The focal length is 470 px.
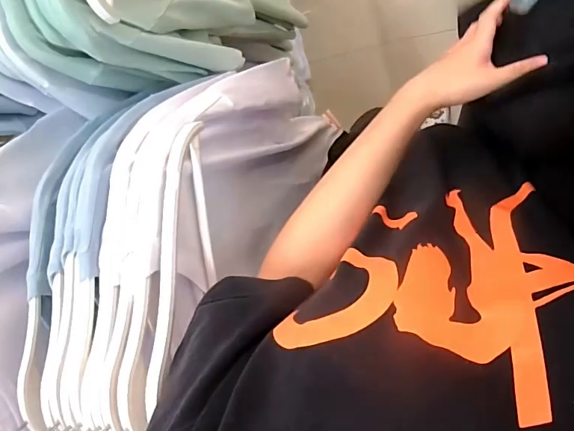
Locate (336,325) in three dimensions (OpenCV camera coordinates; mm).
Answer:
(25, 58, 241)

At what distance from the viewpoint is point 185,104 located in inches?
17.21

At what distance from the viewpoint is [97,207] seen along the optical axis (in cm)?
38.6

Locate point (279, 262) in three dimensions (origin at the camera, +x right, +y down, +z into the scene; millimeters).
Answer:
(-6, 37, 366)

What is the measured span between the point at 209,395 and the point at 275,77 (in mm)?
441

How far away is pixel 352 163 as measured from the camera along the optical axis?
367 mm

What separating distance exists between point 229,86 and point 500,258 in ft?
1.085

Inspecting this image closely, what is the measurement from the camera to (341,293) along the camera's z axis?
26.2 cm

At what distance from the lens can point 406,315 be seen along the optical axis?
0.232 m

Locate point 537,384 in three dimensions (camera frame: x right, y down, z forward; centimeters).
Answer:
(11.6, 8.1, 18.6)

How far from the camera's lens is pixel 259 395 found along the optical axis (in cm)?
22.8

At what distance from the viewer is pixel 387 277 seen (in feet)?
0.839

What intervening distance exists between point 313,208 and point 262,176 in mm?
237

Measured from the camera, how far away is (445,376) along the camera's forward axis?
0.202 meters

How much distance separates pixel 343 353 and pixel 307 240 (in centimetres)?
14.0

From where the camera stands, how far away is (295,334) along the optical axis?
25.5 cm
